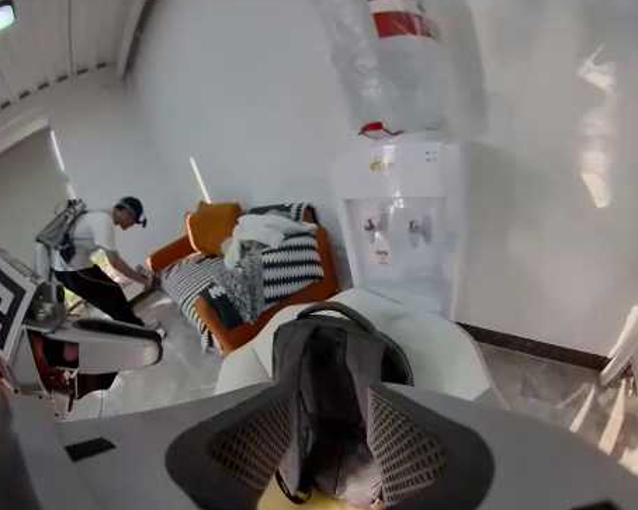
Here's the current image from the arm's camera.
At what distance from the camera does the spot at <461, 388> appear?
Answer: 28.1 cm.
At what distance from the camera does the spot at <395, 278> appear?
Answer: 54.5 cm.
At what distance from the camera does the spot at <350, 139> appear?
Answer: 72.6 cm.
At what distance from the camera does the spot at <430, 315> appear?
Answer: 39.9 cm.
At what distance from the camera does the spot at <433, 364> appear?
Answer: 33.0 cm.
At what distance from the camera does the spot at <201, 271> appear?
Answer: 128.5 cm.
